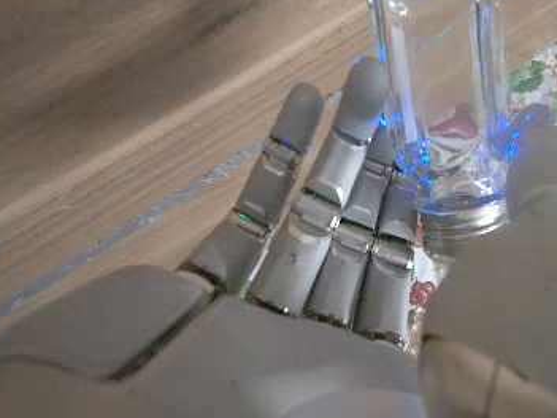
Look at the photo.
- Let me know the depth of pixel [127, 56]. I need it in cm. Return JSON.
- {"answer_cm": 17.5}
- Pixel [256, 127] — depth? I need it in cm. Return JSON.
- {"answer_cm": 27.1}
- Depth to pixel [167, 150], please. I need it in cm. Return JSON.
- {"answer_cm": 24.4}
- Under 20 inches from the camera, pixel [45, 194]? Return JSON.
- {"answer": true}
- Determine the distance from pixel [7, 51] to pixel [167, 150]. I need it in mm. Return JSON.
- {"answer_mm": 95}
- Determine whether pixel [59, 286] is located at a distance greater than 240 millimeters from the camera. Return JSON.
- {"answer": true}
